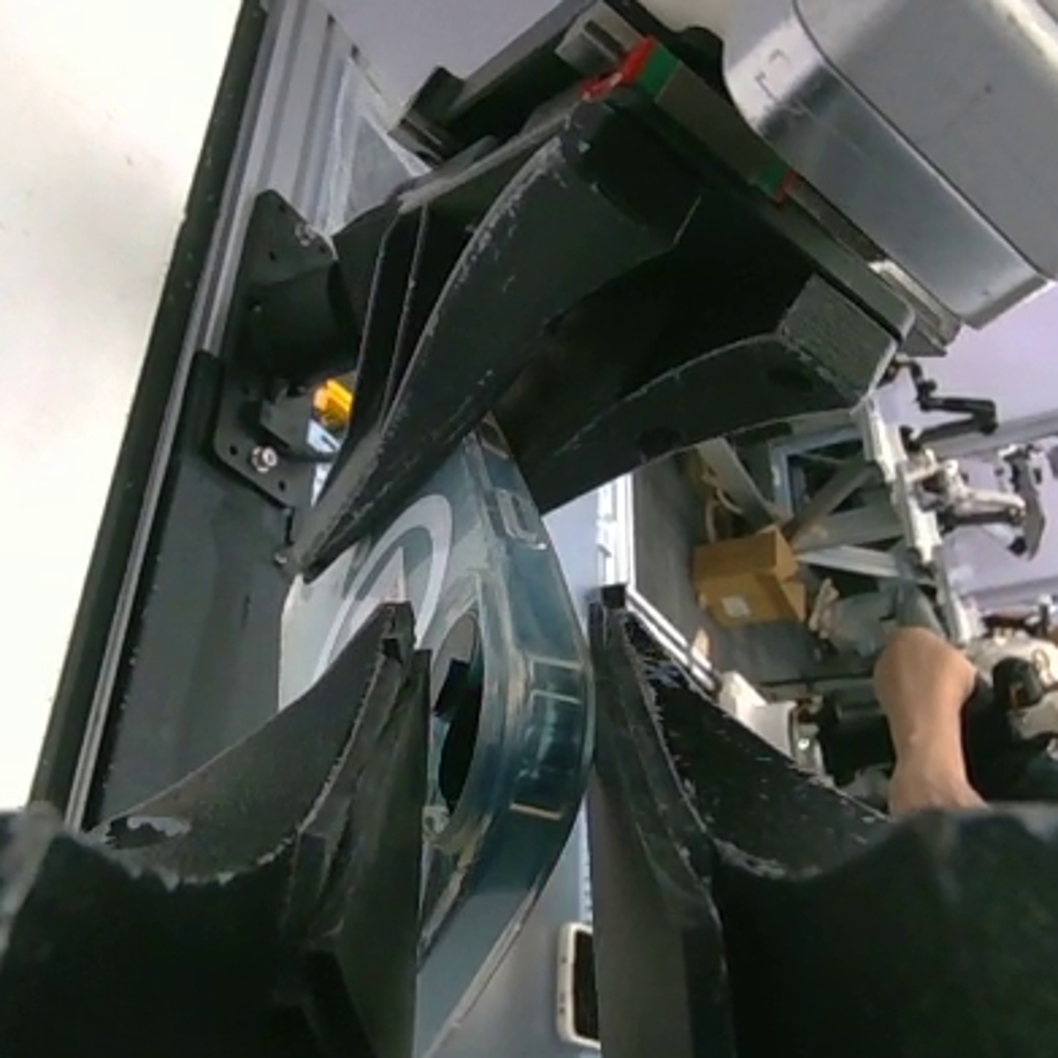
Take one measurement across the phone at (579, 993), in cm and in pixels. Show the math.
Physical size ≈ 8.6 cm
Opposite edges: (579, 924), (579, 1045)
Size in the image = 1045 - 924 = 121 px
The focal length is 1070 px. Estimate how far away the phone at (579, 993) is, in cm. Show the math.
Depth = focal length * physical size / size in the image = 1070 * 8.6 / 121 = 76.0 cm
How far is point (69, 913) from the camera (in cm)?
3.6
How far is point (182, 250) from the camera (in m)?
0.604
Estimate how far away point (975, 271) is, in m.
0.122
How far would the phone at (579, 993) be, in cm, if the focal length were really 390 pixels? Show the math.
Depth = focal length * physical size / size in the image = 390 * 8.6 / 121 = 27.7 cm
